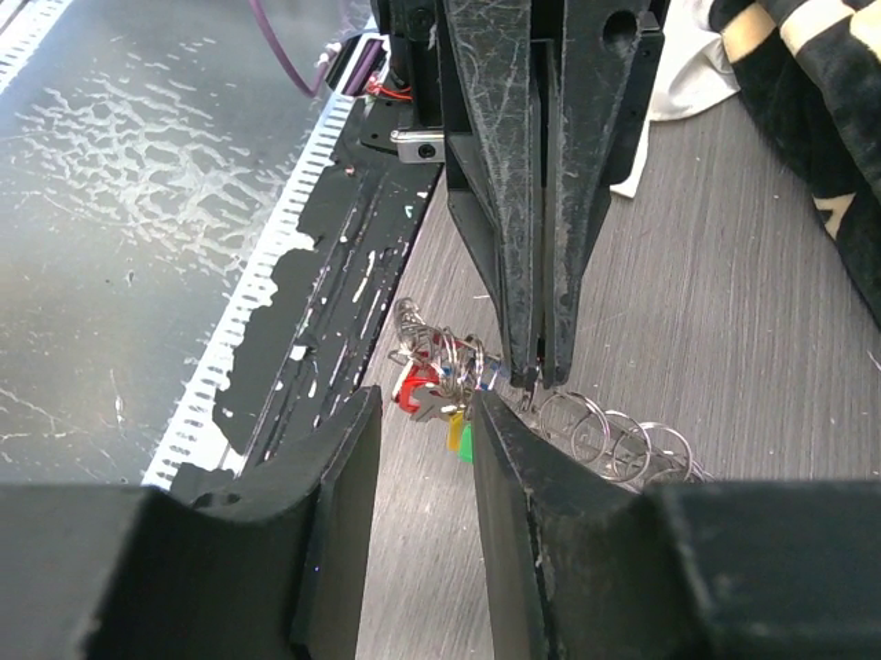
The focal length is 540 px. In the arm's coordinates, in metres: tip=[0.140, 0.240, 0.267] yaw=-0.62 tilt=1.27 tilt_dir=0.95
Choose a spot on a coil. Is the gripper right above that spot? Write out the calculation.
Coil: at (622, 447)
Spot straight below the gripper: (431, 501)
Offset right in the picture ≈ 0.140 m
Offset up in the picture ≈ 0.038 m
Picture right, in the arm's axes = (cos(yaw), sin(yaw)) = (cos(-0.62), sin(-0.62)) = (0.814, -0.581)
Picture up, in the arm's axes = (-sin(yaw), cos(yaw)) = (0.581, 0.814)
Move = offset right * picture right + offset up * picture up = 0.140 * (0.814, -0.581) + 0.038 * (0.581, 0.814) = (0.136, -0.050) m
Target = tip + move = (0.140, 0.240) + (0.136, -0.050) = (0.276, 0.190) m
Length of the move = sqrt(0.136^2 + (-0.050)^2) = 0.145 m
Lined up (within 0.02 m)? 0.145 >= 0.02, so no
